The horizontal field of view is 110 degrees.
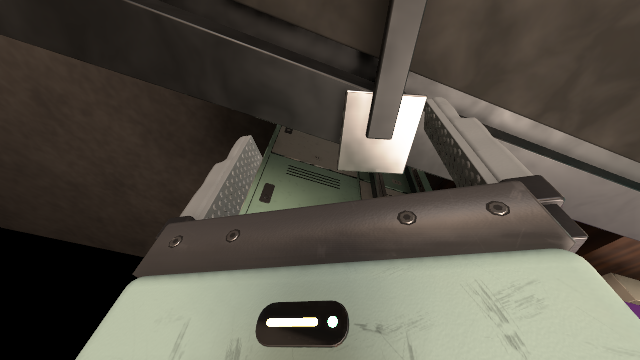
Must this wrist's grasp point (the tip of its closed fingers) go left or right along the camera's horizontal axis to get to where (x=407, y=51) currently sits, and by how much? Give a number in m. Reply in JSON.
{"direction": "right", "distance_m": 0.055}

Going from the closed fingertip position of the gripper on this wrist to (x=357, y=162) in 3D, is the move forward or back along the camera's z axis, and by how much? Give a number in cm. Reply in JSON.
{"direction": "forward", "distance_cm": 7.9}

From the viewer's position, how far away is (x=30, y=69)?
3.339ft

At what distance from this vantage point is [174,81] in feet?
0.651

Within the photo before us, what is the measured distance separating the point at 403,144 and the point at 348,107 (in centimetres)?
6.5

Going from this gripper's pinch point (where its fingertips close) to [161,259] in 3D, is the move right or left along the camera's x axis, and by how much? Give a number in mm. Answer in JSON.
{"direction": "left", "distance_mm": 58}

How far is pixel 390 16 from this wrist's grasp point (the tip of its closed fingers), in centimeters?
9.0

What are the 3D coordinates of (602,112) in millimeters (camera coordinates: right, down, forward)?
(267, -64, 214)

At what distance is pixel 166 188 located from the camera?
1471 mm

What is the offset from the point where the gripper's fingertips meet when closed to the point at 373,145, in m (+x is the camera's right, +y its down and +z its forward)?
(0.042, -0.002, 0.068)

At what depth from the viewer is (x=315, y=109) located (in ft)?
0.679

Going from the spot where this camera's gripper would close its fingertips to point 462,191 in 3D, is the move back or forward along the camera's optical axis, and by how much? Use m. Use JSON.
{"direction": "back", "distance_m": 0.089}

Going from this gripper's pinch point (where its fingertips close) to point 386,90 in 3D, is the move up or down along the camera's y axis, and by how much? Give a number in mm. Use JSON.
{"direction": "up", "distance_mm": 41}

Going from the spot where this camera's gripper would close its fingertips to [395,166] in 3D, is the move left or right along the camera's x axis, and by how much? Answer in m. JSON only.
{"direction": "right", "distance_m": 0.067}

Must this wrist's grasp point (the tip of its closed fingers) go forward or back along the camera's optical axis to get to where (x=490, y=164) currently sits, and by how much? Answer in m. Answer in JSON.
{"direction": "back", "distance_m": 0.068}

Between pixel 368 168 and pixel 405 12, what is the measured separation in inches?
5.07

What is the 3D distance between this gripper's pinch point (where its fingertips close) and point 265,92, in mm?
89

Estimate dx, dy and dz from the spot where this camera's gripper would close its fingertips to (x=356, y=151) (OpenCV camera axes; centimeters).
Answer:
(2.6, 0.4, 7.2)

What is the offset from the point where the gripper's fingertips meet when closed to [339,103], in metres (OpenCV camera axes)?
(0.008, -0.037, 0.053)

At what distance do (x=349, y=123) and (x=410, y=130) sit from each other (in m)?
0.057
